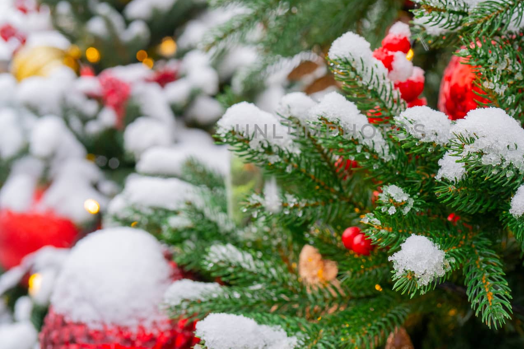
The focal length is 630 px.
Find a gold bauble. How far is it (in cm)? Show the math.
Location: (39, 61)
Edges: (11, 66), (74, 58)
Apparent size = √((74 − 11)² + (66 − 58)²) = 64 px
Actual size ≈ 7.5 cm
Distance = focal length × actual size / apparent size = 630 × 7.5 / 64 = 73.8 cm
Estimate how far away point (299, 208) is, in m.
0.320
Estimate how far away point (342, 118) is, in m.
0.277
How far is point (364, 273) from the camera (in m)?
0.312
